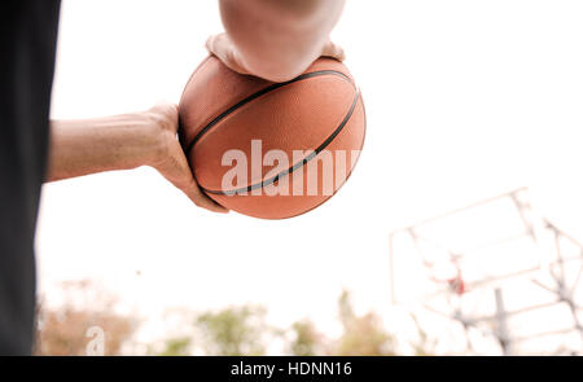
1. Looking at the picture, what's the actual width of the orange basketball at (271, 136) (centimetres)?
24.0 cm
